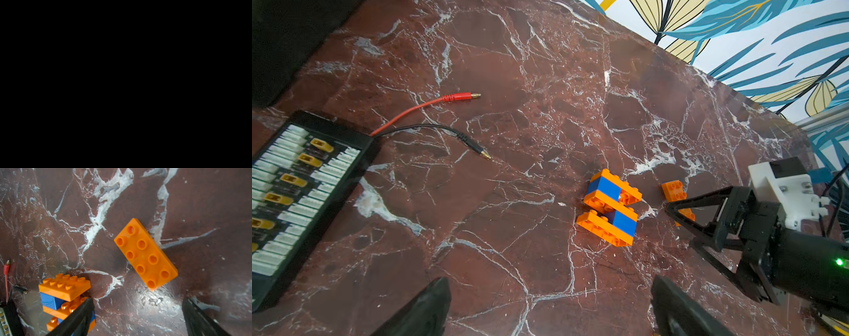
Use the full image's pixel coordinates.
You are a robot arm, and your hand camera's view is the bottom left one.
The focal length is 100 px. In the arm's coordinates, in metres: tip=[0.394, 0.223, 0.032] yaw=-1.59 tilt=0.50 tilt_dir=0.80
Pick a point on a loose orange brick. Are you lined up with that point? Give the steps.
Loose orange brick: at (145, 254)
Going straight down, the gripper lands at: (143, 292)
Error right in the picture ≈ 0.005 m
Error up in the picture ≈ 0.044 m
Picture right, in the arm's axes = (cos(yaw), sin(yaw)) = (cos(-1.59), sin(-1.59)) = (-0.019, -1.000)
Picture up, in the arm's axes = (-sin(yaw), cos(yaw)) = (1.000, -0.019)
Move = error right × picture right + error up × picture up = 0.005 × (-0.019, -1.000) + 0.044 × (1.000, -0.019) = (0.044, -0.006) m
Target = tip + move = (0.394, 0.223) + (0.044, -0.006) = (0.438, 0.217) m
Length of the move = √(0.044² + (-0.006)²) = 0.044 m
Lined up (within 0.02 m)? 0.044 ≥ 0.02, so no
